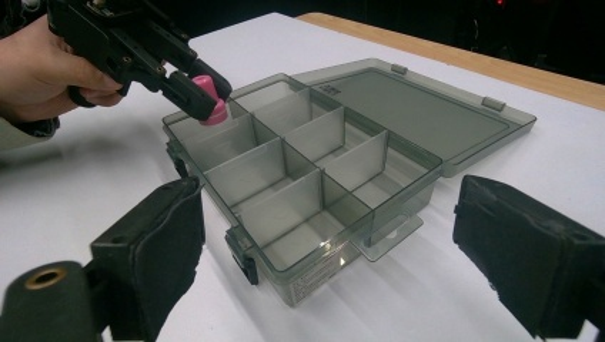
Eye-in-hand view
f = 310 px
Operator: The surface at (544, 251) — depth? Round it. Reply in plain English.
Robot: The distance from the camera to the surface at (544, 251) is 7 cm.
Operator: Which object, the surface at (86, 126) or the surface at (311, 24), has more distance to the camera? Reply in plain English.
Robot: Ranking the surface at (86, 126) and the surface at (311, 24) by depth, the farther comes out as the surface at (311, 24).
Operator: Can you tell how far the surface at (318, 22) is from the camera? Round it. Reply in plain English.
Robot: The scene depth at the surface at (318, 22) is 62 cm.
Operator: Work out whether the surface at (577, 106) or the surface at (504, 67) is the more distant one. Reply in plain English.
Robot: As for the surface at (577, 106) and the surface at (504, 67), the farther away is the surface at (504, 67).
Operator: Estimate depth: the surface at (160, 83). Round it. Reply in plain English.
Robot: The estimated depth of the surface at (160, 83) from the camera is 23 cm.
